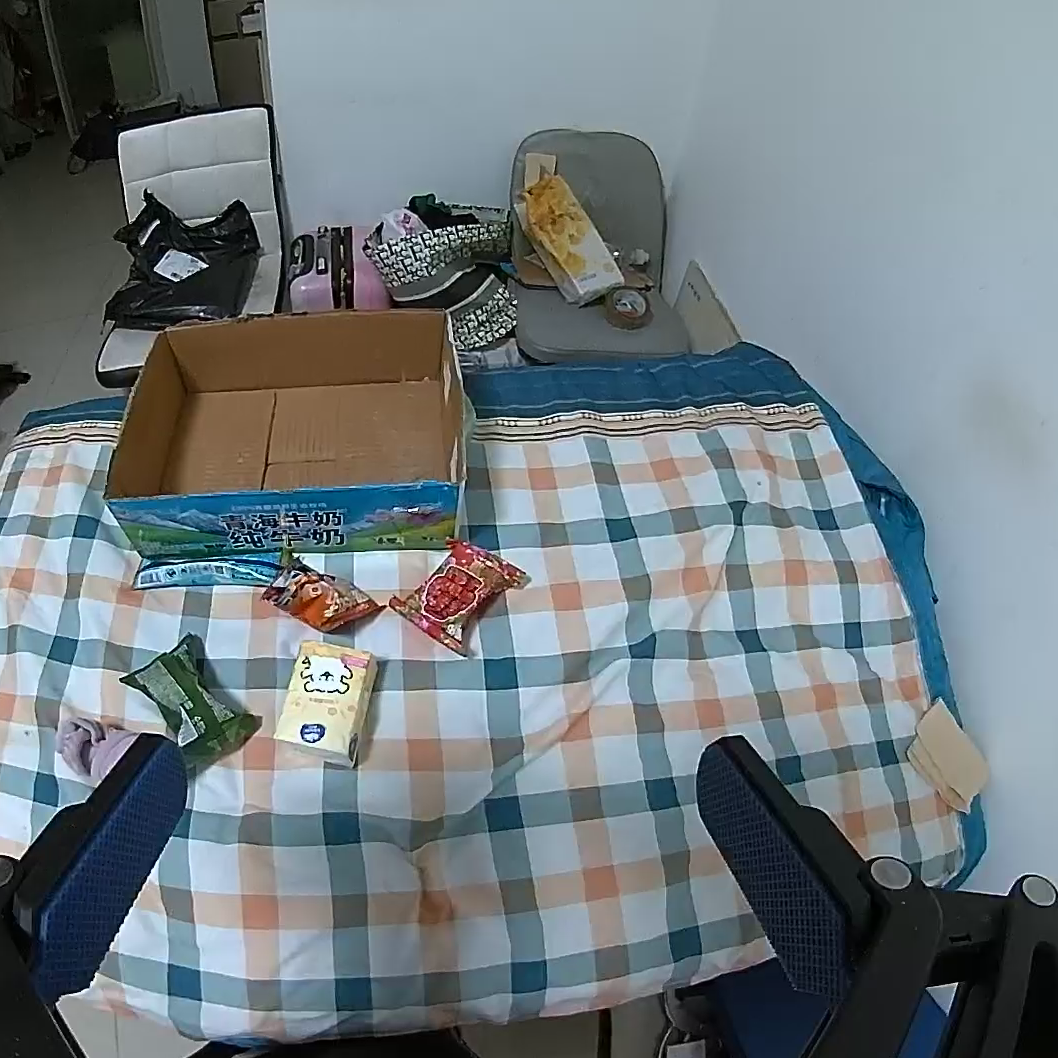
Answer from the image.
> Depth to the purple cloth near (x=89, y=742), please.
44.4 centimeters
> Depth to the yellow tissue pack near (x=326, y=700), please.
48.4 centimeters
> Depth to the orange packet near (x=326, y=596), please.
54.3 centimeters
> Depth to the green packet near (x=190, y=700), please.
46.5 centimeters
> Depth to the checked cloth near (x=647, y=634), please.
56.4 centimeters
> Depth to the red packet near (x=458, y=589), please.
56.4 centimeters
